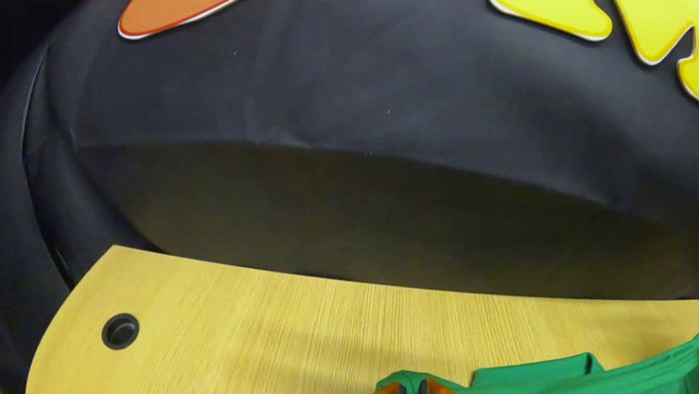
Prompt: Estimate the true distance between the point at <497, 63> and the point at <208, 96>.
[A] 0.84 m [B] 0.46 m [C] 0.25 m
Response: [C] 0.25 m

Prompt: Next, the distance between the point at <217, 257> and the point at <552, 107>.
[A] 0.39 m [B] 0.25 m
Response: [A] 0.39 m

Prompt: Estimate depth: the point at <340, 73>.
[A] 0.49 m [B] 1.03 m [C] 0.23 m [D] 0.11 m
Response: [C] 0.23 m

Prompt: What is the range offset of the point at <217, 257> behind the point at <497, 63>?
[A] 0.14 m [B] 0.28 m
Response: [A] 0.14 m

Prompt: What's the distance from my viewpoint to the point at <521, 109>?
[A] 0.21 m [B] 0.38 m [C] 0.12 m
Response: [A] 0.21 m

Prompt: Next, the distance between the point at <340, 73> and the point at <521, 109>.
[A] 0.45 m [B] 0.26 m [C] 0.15 m
Response: [C] 0.15 m

Prompt: At what distance from the camera does the point at <208, 96> appear?
[A] 0.25 m [B] 0.16 m
Response: [A] 0.25 m

Prompt: Guess how far the point at <552, 107> is from the lens.
[A] 0.06 m [B] 0.03 m [C] 0.20 m [D] 0.11 m
Response: [C] 0.20 m

